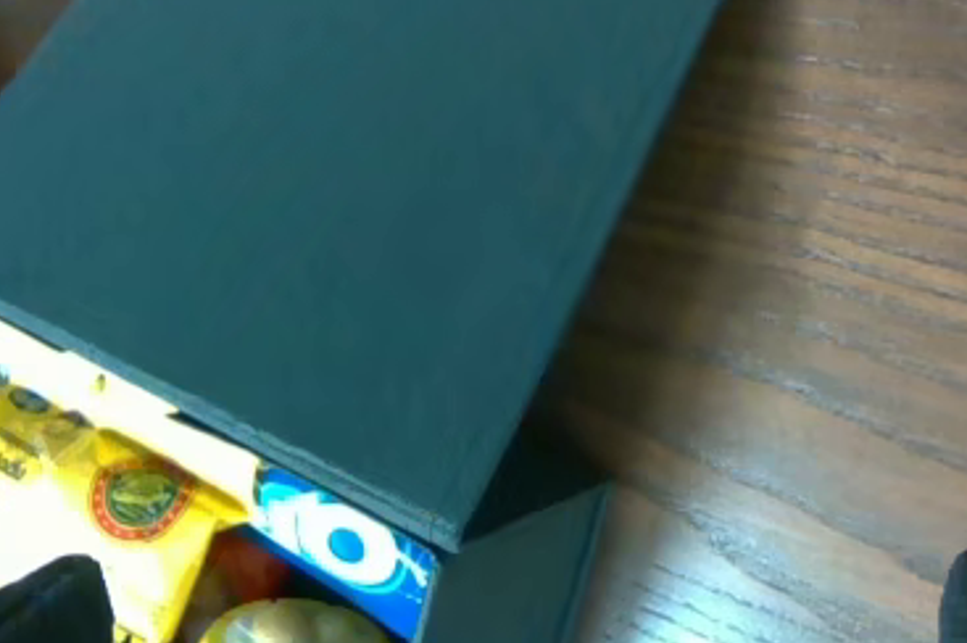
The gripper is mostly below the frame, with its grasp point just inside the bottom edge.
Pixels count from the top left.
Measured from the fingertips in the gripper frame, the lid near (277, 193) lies 5.7 centimeters to the left, 1.1 centimeters up and 12.3 centimeters forward.
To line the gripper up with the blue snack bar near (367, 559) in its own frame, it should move 3.7 centimeters to the left and 7.6 centimeters down.
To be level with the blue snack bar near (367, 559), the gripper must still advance 9.7 centimeters.
